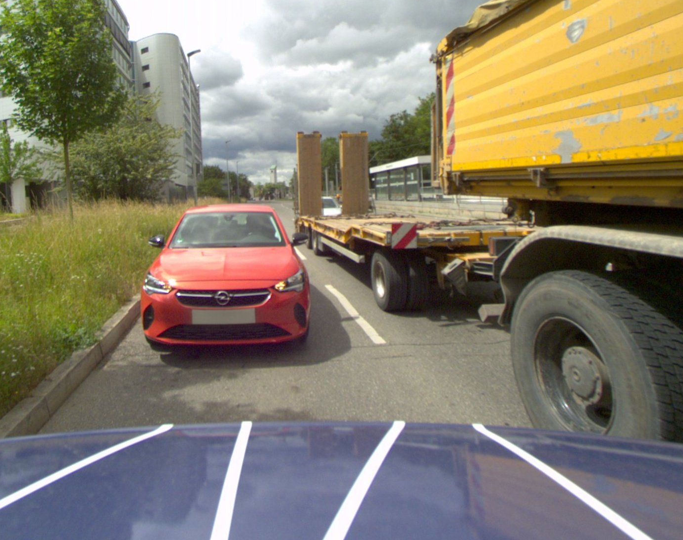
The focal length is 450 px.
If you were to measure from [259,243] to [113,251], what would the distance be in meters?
3.23

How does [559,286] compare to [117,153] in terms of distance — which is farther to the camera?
[117,153]

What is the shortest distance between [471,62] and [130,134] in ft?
60.2

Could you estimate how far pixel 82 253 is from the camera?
22.9ft

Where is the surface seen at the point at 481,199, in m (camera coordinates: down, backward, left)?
(-0.49, -3.26, -0.90)

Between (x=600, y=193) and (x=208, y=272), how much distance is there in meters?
3.28

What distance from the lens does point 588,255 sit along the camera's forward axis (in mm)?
3428

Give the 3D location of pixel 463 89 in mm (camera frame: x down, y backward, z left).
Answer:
(-1284, -3287, -840)

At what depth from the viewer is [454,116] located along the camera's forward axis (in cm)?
344

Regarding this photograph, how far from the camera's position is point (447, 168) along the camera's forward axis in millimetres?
3592

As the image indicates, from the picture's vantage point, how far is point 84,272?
655cm

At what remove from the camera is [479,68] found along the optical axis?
9.93 ft

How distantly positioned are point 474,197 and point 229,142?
5401 cm

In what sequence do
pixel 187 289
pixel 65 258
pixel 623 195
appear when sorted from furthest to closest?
pixel 65 258 > pixel 187 289 > pixel 623 195

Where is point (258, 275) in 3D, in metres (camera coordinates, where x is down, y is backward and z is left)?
(0.06, -4.48, 0.85)

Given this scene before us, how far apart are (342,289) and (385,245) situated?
8.22 ft

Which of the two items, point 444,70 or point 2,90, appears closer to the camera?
point 444,70

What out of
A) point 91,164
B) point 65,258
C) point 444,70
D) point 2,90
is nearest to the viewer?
point 444,70

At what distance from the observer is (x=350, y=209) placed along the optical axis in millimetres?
14758

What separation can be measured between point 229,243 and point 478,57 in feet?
15.7

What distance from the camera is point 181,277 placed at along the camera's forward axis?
434cm

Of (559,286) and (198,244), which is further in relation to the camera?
(198,244)

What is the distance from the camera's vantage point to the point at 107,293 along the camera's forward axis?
5.67m
